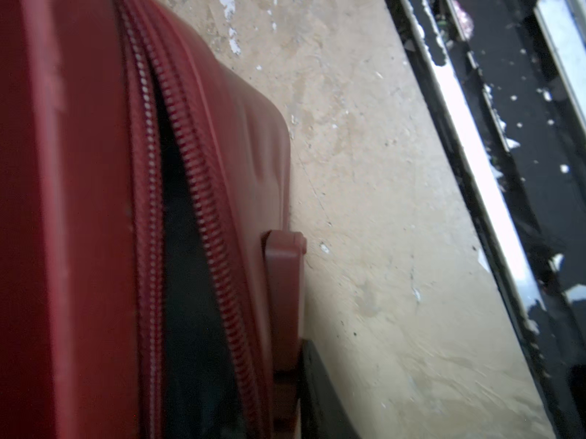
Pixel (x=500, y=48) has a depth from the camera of 13.5 cm.
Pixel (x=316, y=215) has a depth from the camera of 17.4 cm.
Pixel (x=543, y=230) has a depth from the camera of 13.7 cm.
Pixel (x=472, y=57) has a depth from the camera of 14.0 cm.
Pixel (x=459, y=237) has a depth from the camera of 15.0 cm.
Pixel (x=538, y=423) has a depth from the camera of 14.6 cm.
